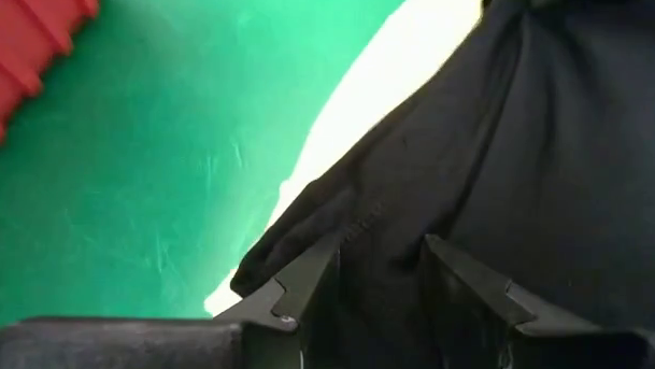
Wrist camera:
Does the surface at (257, 157) or the surface at (482, 202) sit farther from the camera? the surface at (257, 157)
Where along the depth axis is the surface at (34, 174), counting from the camera? Measure in inches. 6.4in
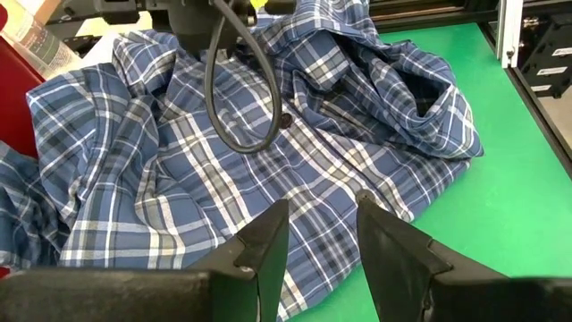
Does the surface at (463, 145) or the surface at (241, 79) sit farther from the camera? the surface at (241, 79)
Where along the depth axis is the surface at (204, 171), counting from the camera? Measure in inches. 13.2in
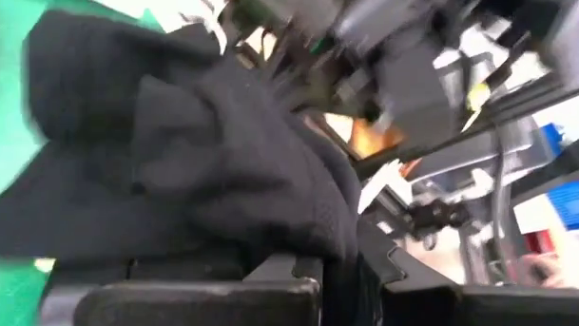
Does the surface at (220, 307) or the surface at (487, 124) sit farther from the camera? the surface at (487, 124)
Where along the depth axis is the surface at (225, 7), counting from the camera? Measure in inches. 18.8in
